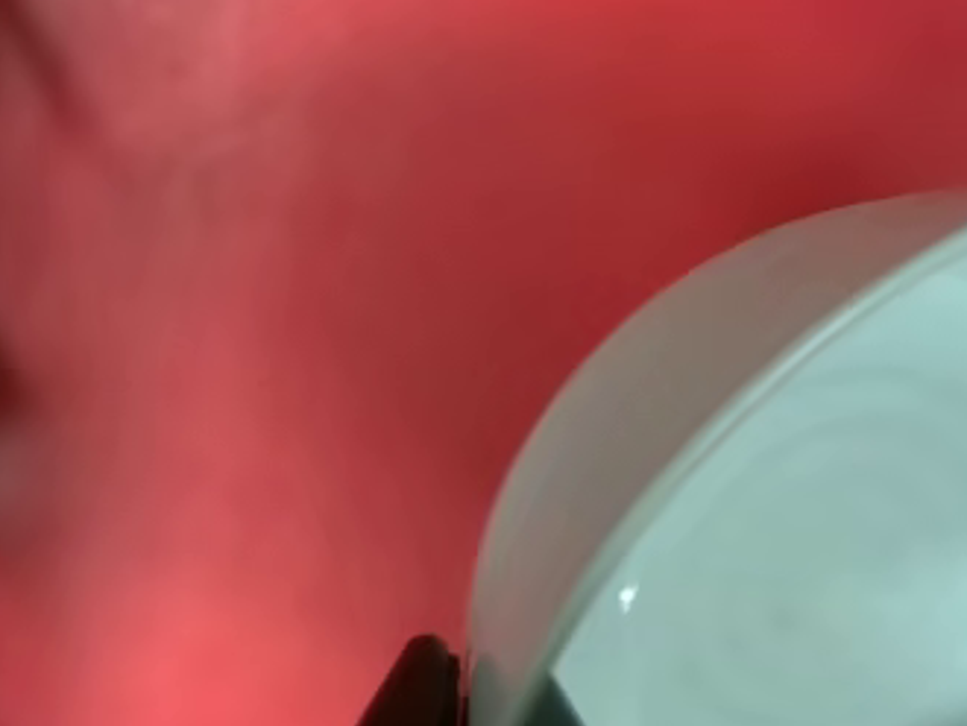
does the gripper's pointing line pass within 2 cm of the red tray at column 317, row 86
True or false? False
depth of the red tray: Its depth is about 16.4 cm.
